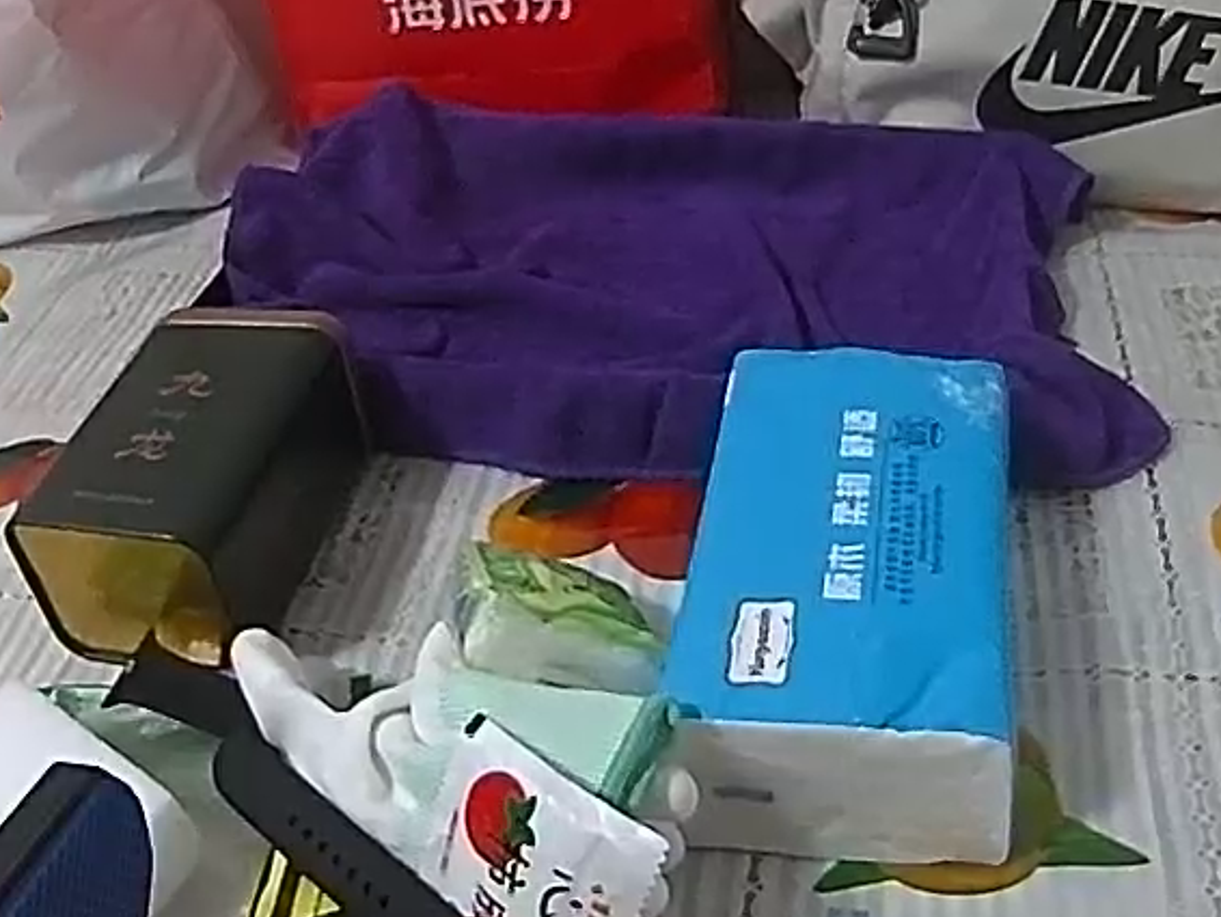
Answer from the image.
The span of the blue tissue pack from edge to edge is 8.5 cm.
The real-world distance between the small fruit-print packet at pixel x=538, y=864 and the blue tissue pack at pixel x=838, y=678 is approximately 8.5 cm.
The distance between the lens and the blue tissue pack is 31.8 cm.
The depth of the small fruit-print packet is 28.4 cm.
